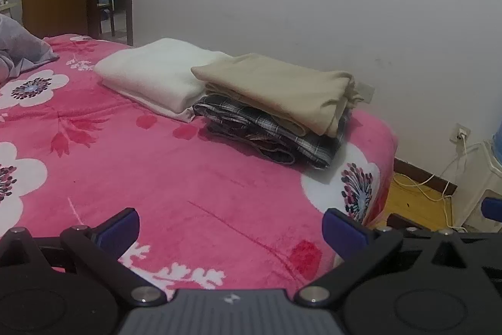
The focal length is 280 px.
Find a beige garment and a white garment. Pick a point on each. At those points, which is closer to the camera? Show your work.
Beige garment: at (303, 98), depth ≈ 40.1 cm
White garment: at (152, 74), depth ≈ 56.8 cm
Comparison: 40.1 < 56.8
Closer: beige garment
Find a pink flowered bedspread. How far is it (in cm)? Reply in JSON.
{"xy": [59, 152], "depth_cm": 43.9}
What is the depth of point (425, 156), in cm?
108.5
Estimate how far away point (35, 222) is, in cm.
30.6
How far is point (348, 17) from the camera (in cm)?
103.2
